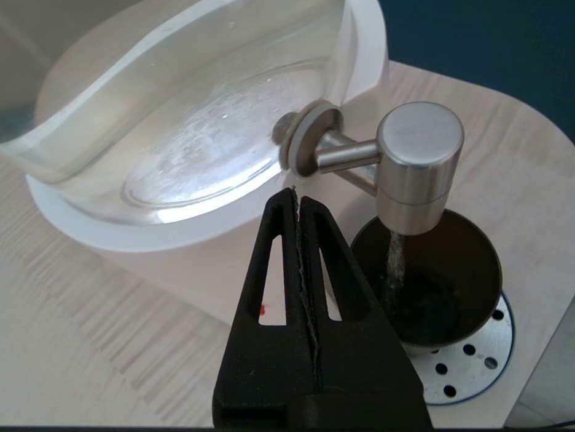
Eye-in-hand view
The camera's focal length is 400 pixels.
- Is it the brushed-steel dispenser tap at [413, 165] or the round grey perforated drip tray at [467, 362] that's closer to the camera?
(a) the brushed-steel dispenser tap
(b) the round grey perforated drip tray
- (a)
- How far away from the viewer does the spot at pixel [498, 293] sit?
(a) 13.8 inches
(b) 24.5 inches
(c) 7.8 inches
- (c)
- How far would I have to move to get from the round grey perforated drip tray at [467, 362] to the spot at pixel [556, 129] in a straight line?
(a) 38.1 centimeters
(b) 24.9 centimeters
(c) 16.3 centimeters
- (b)
